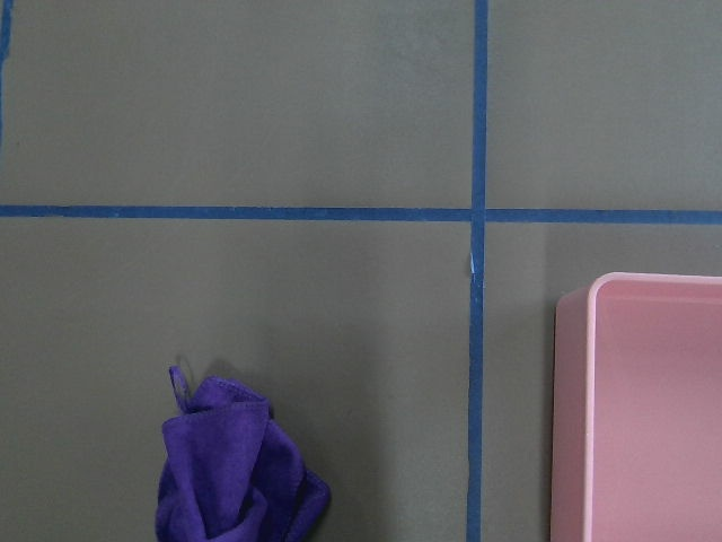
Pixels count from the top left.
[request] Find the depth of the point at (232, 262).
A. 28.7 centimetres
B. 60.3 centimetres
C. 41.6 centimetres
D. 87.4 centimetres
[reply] C.
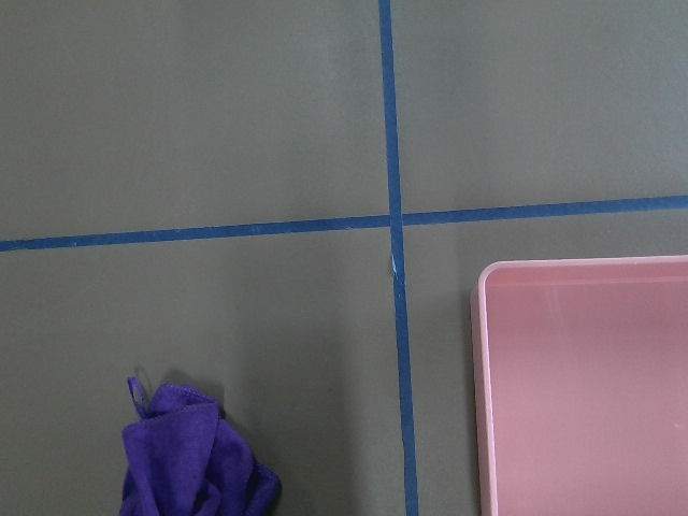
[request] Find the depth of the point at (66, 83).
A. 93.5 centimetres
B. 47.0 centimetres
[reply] B.
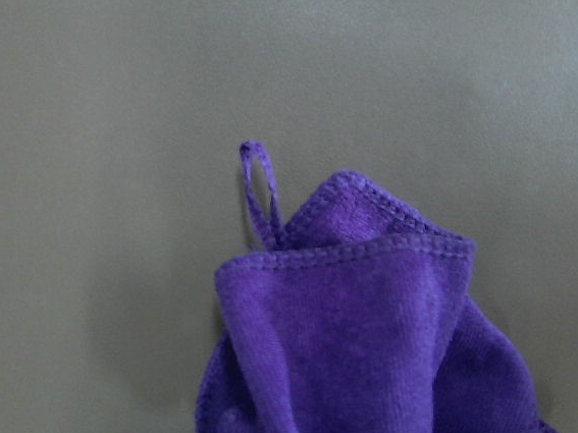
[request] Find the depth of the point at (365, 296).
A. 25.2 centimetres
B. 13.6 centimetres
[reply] B.
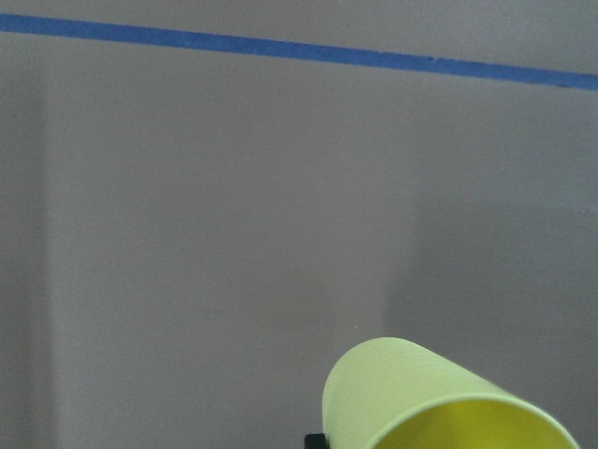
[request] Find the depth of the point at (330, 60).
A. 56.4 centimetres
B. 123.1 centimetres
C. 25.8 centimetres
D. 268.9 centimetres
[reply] C.
